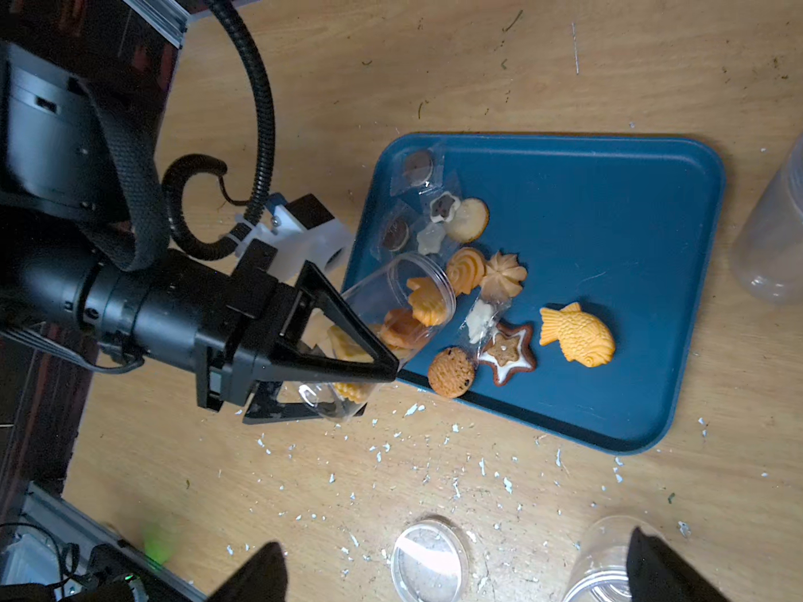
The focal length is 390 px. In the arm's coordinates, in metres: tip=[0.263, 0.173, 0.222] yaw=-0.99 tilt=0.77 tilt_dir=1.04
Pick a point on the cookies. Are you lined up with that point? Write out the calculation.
Cookies: at (577, 334)
Where the gripper would land, going straight down: (569, 474)
Gap right in the picture ~ 0.013 m
Gap up in the picture ~ 0.095 m
Picture right, in the arm's axes = (cos(yaw), sin(yaw)) = (cos(-0.99), sin(-0.99)) = (0.549, -0.836)
Picture up, in the arm's axes = (-sin(yaw), cos(yaw)) = (0.836, 0.549)
Move = gap right * picture right + gap up * picture up = 0.013 * (0.549, -0.836) + 0.095 * (0.836, 0.549) = (0.087, 0.041) m
New position = tip + move = (0.263, 0.173) + (0.087, 0.041) = (0.350, 0.214) m
Distance to move = sqrt(0.087**2 + 0.041**2) = 0.096 m
Lined up (within 0.02 m)? 0.096 >= 0.02, so no
